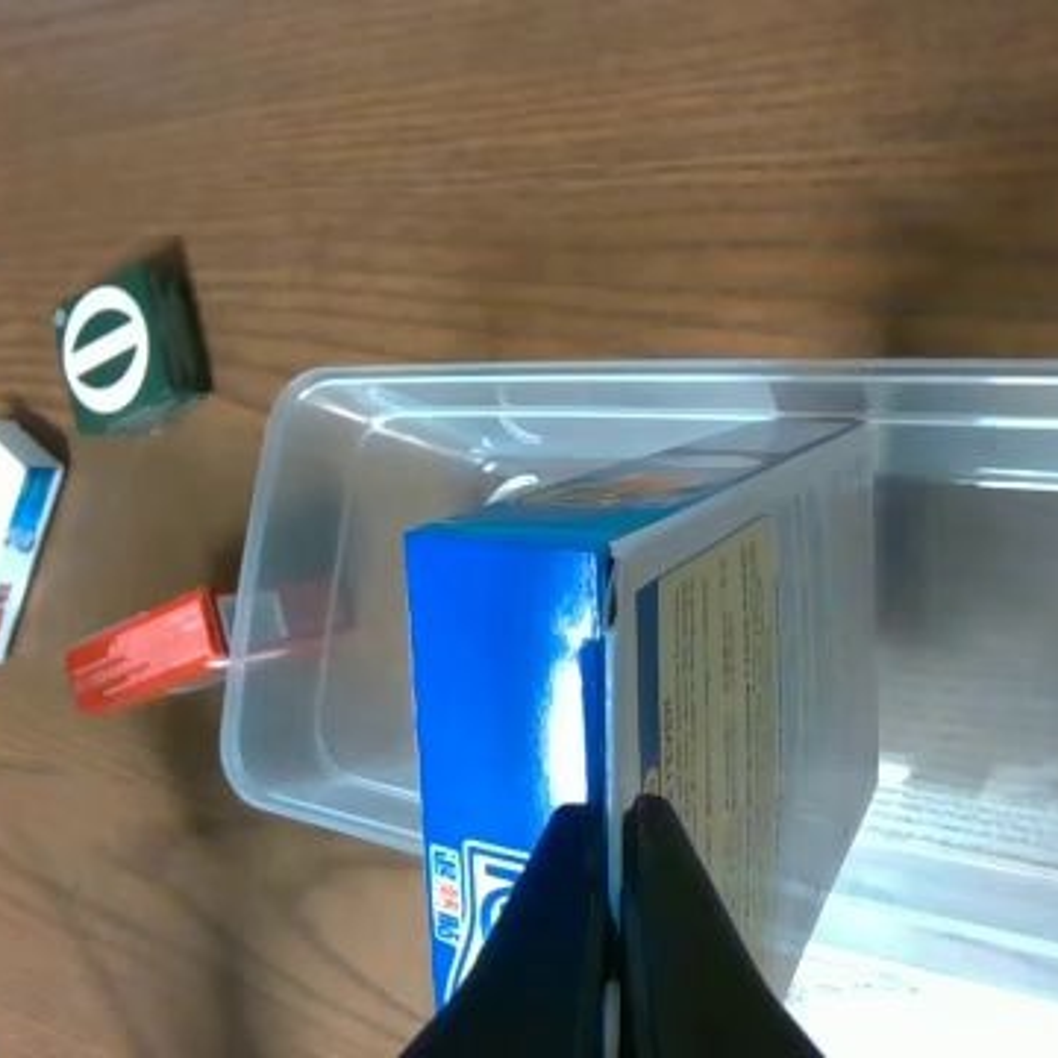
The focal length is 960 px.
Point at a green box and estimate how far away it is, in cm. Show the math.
Pixel: (133, 357)
Edges: (60, 364), (197, 330)
Size in pixels = sqrt((197 - 60)^2 + (364 - 330)^2) = 141 px
Physical size: about 6.7 cm
Distance from the camera = focal length * physical size / size in pixels = 960 * 6.7 / 141 = 45.6 cm
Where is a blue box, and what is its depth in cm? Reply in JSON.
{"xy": [656, 695], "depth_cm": 10.3}
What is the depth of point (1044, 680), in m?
0.29
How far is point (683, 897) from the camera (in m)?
0.07
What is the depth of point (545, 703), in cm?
9.6
